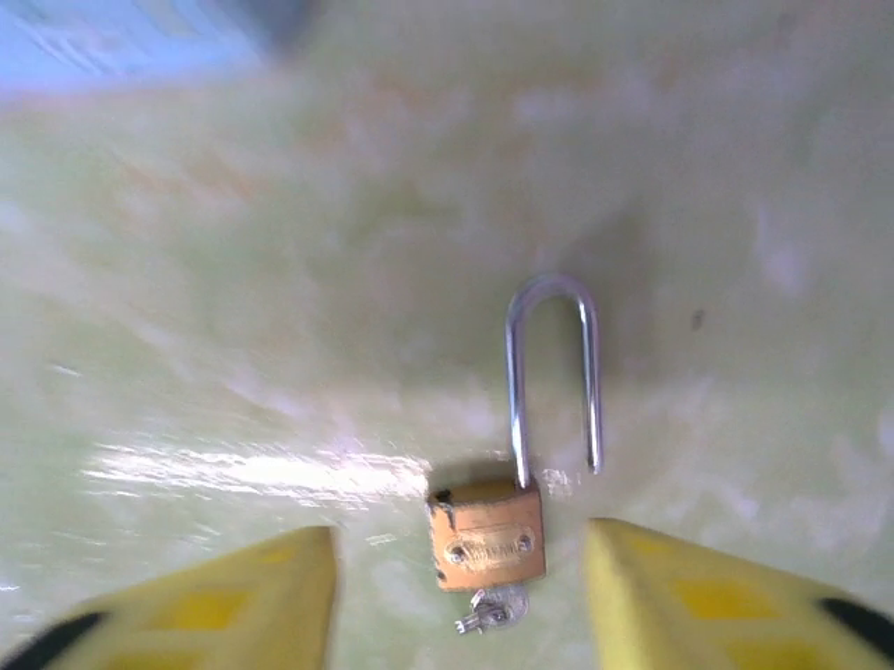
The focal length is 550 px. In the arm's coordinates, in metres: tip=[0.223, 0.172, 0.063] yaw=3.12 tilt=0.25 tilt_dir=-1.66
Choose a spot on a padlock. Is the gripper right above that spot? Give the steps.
Padlock: pixel (489, 545)
Spot straight below the gripper: (455, 433)
Error right in the image ≈ 0.009 m
Error up in the image ≈ -0.027 m
Image right, in the arm's axes = (cos(yaw), sin(yaw)) = (cos(3.12), sin(3.12)) = (-1.000, 0.022)
Image up, in the arm's axes = (-sin(yaw), cos(yaw)) = (-0.022, -1.000)
Move = error right × image right + error up × image up = 0.009 × (-1.000, 0.022) + (-0.027) × (-0.022, -1.000) = (-0.008, 0.027) m
New position = tip + move = (0.223, 0.172) + (-0.008, 0.027) = (0.215, 0.199) m
Length of the move = √((-0.008)² + 0.027²) = 0.028 m
Lined up (within 0.02 m)? 0.028 ≥ 0.02, so no
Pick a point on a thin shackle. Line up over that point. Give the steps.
Thin shackle: pixel (545, 286)
Spot straight below the gripper: (455, 433)
Error right in the image ≈ 0.024 m
Error up in the image ≈ 0.040 m
Image right, in the arm's axes = (cos(yaw), sin(yaw)) = (cos(3.12), sin(3.12)) = (-1.000, 0.022)
Image up, in the arm's axes = (-sin(yaw), cos(yaw)) = (-0.022, -1.000)
Move = error right × image right + error up × image up = 0.024 × (-1.000, 0.022) + 0.040 × (-0.022, -1.000) = (-0.025, -0.039) m
New position = tip + move = (0.223, 0.172) + (-0.025, -0.039) = (0.198, 0.133) m
Length of the move = √((-0.025)² + (-0.039)²) = 0.046 m
Already lined up (within 0.02 m)? 0.046 ≥ 0.02, so no
